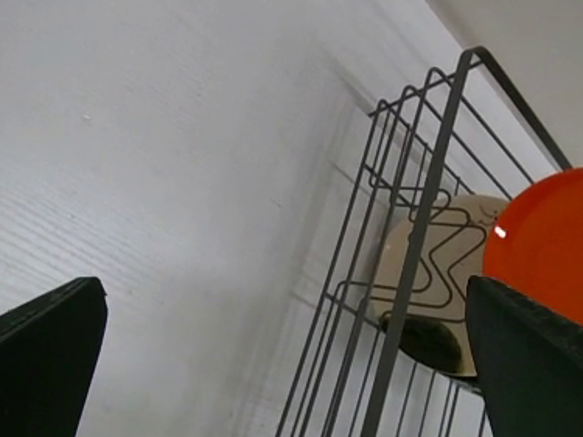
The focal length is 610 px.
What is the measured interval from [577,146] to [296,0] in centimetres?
46.9

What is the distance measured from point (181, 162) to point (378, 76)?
0.738ft

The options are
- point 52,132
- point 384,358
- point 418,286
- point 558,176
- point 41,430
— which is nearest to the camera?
point 41,430

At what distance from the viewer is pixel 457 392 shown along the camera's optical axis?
0.59 metres

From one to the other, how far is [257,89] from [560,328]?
1.163 ft

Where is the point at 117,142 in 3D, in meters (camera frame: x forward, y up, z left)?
(0.355, 0.044, 0.101)

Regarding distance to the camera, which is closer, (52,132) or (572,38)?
(52,132)

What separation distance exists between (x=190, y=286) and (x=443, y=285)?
0.639 ft

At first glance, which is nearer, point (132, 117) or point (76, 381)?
point (76, 381)

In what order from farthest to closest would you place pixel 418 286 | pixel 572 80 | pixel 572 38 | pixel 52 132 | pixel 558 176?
pixel 572 80, pixel 572 38, pixel 418 286, pixel 558 176, pixel 52 132

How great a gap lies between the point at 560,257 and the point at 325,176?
0.18 m

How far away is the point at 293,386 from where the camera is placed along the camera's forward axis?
0.44 m

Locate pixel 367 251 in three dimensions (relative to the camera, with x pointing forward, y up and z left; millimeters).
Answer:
(509, -27, -64)

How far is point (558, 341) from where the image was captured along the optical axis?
0.317 feet

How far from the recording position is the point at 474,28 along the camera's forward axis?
627 mm

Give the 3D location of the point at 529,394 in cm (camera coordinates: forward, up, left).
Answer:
(10.5, -3.1, -4.2)

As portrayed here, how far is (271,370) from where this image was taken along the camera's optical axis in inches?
16.87

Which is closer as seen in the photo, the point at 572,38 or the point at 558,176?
the point at 558,176

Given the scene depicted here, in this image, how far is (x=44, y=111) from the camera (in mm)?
326

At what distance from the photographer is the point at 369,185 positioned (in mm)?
516

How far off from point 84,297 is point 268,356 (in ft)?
0.99

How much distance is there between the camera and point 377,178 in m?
0.50

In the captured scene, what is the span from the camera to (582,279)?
400 mm
